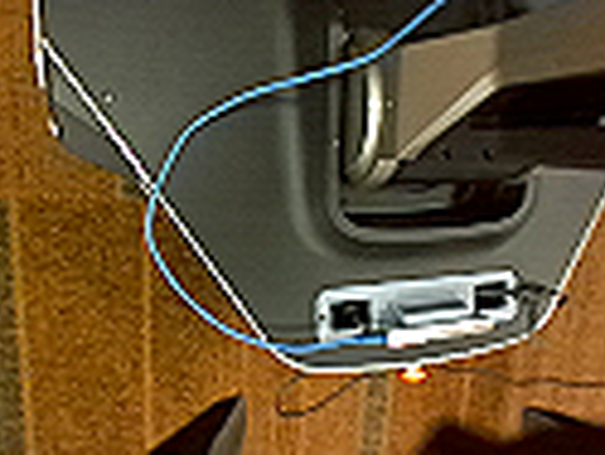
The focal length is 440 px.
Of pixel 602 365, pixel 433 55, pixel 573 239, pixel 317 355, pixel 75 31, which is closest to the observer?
pixel 433 55

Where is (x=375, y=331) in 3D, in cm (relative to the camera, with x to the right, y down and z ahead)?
(6.8, 9.7, 40.8)

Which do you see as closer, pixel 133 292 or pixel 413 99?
pixel 413 99

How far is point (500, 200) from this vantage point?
1.443ft

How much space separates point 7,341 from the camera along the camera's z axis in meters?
0.654

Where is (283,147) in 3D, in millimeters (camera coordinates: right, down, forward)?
(-17, -69, 381)

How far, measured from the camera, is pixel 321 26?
357 mm

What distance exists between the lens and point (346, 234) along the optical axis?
37.9cm

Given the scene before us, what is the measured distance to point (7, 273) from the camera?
63.6cm

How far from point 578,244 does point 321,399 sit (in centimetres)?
52.4

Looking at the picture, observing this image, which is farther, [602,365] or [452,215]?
[602,365]

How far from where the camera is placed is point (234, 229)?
1.250 feet

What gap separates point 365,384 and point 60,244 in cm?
58.1

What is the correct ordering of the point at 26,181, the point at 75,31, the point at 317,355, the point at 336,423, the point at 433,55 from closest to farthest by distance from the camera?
the point at 433,55
the point at 75,31
the point at 317,355
the point at 26,181
the point at 336,423

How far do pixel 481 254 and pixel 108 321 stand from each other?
21.77 inches

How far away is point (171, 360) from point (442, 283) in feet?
1.593

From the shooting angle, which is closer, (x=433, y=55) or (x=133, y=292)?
(x=433, y=55)

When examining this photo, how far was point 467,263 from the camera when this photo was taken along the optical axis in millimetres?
439

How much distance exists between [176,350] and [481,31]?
25.56 inches

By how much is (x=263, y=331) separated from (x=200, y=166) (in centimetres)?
15.6

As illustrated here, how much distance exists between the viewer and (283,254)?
15.50 inches

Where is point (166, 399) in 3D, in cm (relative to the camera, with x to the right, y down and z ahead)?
(-22.5, 28.6, 73.1)

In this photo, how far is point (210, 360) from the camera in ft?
2.423
